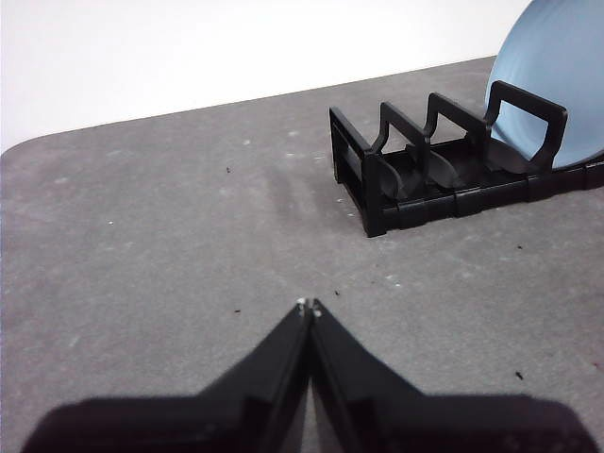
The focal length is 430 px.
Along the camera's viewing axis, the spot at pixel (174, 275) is 13.9 inches out.
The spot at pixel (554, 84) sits 16.7 inches from the camera.
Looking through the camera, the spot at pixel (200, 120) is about 27.5 inches away.
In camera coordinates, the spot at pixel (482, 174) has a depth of 15.5 inches.
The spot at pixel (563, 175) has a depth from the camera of 14.9 inches.
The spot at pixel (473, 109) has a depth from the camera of 23.4 inches.
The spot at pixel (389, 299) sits 11.9 inches from the camera.
